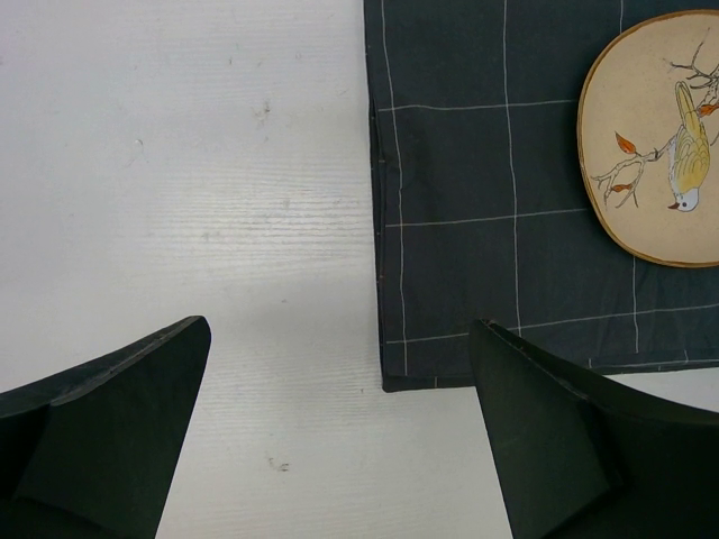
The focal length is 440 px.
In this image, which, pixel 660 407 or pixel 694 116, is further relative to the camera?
pixel 694 116

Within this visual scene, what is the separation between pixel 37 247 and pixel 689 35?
52.2cm

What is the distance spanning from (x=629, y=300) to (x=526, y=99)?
18.3 centimetres

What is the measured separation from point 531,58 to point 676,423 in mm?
357

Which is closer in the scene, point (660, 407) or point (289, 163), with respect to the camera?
point (660, 407)

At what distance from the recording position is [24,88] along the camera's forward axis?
0.31 m

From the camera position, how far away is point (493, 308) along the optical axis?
0.35m

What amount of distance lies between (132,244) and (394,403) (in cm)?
23.4

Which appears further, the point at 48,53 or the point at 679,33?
the point at 679,33

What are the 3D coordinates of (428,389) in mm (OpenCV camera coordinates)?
(59, 89, 349)

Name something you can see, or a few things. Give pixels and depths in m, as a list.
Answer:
- plate (657,135): 0.348 m

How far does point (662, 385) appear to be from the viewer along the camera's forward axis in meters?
0.37

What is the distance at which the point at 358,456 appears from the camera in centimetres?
34.6

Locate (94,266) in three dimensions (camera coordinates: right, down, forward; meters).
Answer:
(-0.192, -0.008, 0.322)

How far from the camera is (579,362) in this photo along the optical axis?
0.35 metres

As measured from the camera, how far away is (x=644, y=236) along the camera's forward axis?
1.129ft

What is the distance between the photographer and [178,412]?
0.12 meters

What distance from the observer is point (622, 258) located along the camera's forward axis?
35.1 cm
